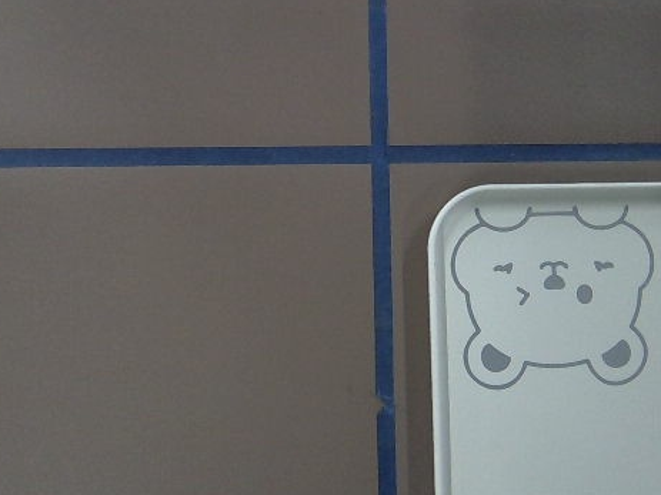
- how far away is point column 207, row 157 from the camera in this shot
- 355 millimeters
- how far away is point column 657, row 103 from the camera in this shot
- 378 millimeters
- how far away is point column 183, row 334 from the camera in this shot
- 352 millimeters
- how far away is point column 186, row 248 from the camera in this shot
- 353 millimeters
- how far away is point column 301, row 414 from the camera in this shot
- 357 millimeters
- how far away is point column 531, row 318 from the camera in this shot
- 368 millimeters
